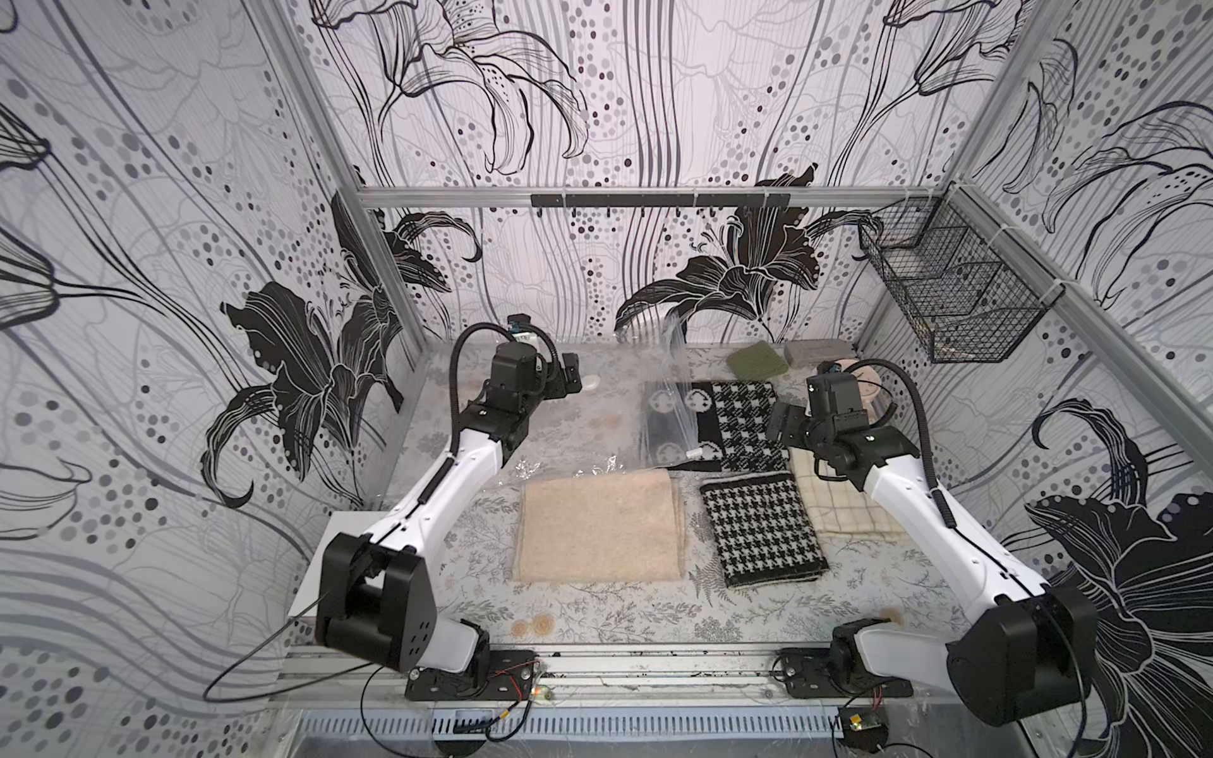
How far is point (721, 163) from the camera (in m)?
0.91
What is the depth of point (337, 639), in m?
0.44
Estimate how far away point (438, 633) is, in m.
0.55
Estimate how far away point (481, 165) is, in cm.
90.1
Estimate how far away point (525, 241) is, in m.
1.04
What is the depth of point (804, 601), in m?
0.83
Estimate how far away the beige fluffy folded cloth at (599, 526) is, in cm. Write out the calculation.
True size ≈ 33.0 cm
Opposite edges: (513, 526), (685, 526)
Size in pixels = 685 − 513 = 172 px
Focal length ≈ 460 px
Depth = focal length × true size ÷ size in pixels = 460 × 33.0 ÷ 172 = 88.3 cm
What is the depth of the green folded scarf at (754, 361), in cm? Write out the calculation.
True size ≈ 14.5 cm
Opposite edges: (726, 366), (782, 356)
Size in pixels = √((782 − 726)² + (366 − 356)²) = 57 px
Depth = focal length × true size ÷ size in pixels = 460 × 14.5 ÷ 57 = 117.0 cm
